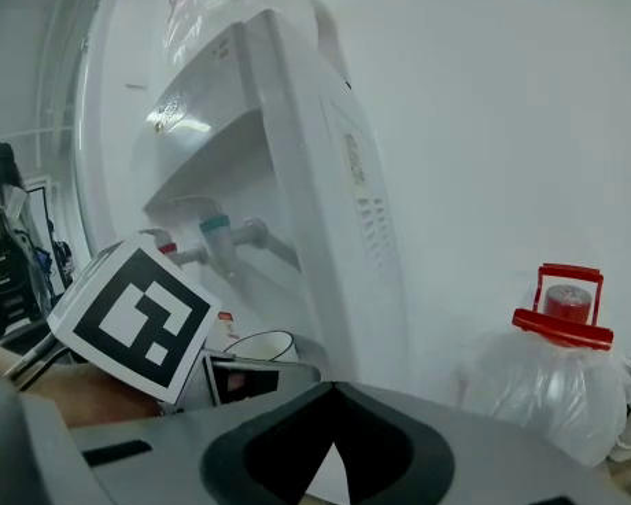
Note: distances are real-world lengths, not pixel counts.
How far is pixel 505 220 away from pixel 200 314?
1.411 ft

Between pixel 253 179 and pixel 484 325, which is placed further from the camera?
pixel 484 325

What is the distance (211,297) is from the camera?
0.378 feet

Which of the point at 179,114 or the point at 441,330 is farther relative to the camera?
the point at 441,330

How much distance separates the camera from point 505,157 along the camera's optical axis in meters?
0.255

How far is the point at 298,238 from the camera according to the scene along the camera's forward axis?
0.160 meters

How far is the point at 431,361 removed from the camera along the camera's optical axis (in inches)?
14.43

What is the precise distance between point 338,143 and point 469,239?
28.7cm

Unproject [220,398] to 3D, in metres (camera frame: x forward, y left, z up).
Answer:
(0.103, 0.060, -0.086)

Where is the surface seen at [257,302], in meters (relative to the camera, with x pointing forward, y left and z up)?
(0.235, 0.068, -0.057)

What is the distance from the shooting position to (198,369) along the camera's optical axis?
3.75 inches

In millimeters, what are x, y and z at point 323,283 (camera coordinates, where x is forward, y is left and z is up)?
(162, -6, -24)

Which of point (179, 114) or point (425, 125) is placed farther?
point (425, 125)

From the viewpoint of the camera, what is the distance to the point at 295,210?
0.155m

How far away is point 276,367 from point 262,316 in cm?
10.1

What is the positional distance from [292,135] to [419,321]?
1.298ft

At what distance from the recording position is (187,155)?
18.3 centimetres

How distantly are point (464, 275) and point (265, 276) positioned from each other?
341mm

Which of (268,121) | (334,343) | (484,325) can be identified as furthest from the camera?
(484,325)

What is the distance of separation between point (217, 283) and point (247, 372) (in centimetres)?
16.0

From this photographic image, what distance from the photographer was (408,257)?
36.7cm

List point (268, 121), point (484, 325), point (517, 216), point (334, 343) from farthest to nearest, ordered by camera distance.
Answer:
point (484, 325) > point (517, 216) > point (334, 343) > point (268, 121)

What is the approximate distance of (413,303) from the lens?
0.376 meters
